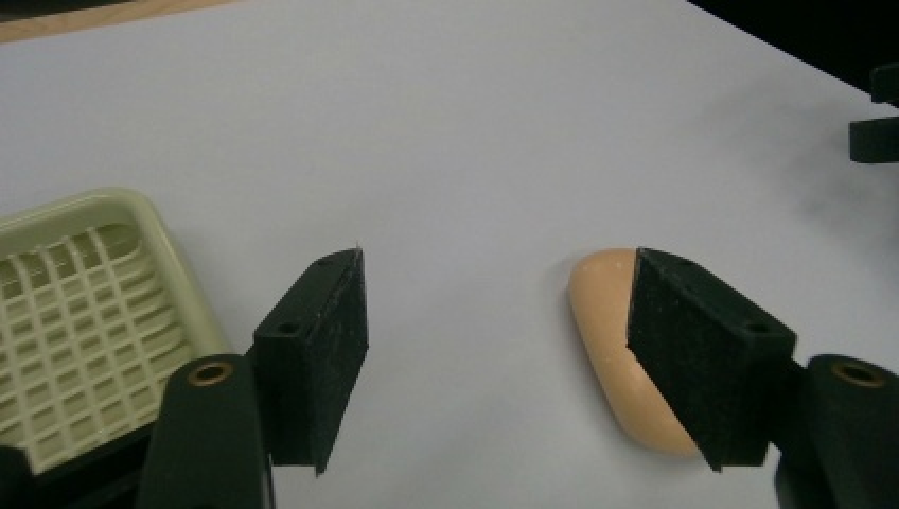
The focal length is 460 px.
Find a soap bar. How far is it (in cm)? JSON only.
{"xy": [601, 283], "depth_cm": 20.0}
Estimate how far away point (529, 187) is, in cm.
26.0
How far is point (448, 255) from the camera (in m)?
0.225
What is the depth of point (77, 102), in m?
0.262
